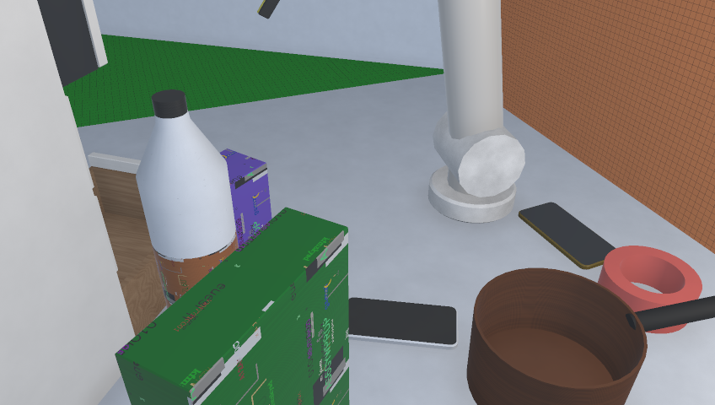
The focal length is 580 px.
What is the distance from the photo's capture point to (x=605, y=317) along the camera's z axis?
2.118 feet

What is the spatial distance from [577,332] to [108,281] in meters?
0.530

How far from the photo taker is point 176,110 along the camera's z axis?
0.529 meters

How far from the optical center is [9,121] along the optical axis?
1.492ft

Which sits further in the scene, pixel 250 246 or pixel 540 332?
pixel 540 332

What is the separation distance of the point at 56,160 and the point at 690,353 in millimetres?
711

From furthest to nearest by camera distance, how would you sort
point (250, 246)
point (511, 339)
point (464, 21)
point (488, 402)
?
1. point (464, 21)
2. point (511, 339)
3. point (488, 402)
4. point (250, 246)

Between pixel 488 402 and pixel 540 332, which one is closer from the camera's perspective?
pixel 488 402

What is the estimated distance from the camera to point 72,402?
1.910ft

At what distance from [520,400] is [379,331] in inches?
7.74

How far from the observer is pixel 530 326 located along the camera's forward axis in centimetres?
70.9

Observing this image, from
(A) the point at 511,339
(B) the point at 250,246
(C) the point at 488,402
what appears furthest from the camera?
(A) the point at 511,339

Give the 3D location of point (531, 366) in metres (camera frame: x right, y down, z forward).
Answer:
(0.198, 0.187, 0.661)

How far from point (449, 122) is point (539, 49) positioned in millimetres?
531

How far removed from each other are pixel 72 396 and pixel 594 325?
0.564m

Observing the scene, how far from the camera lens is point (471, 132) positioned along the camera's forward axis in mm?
844

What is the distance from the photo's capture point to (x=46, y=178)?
0.501 m

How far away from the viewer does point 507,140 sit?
839 mm

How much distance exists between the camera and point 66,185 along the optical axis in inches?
20.64

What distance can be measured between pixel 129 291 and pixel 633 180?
2.971ft

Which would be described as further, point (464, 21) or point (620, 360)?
point (464, 21)

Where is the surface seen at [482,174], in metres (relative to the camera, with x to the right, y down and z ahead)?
(0.186, -0.042, 0.862)

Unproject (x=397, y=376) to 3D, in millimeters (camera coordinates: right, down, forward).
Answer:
(45, 196, 654)
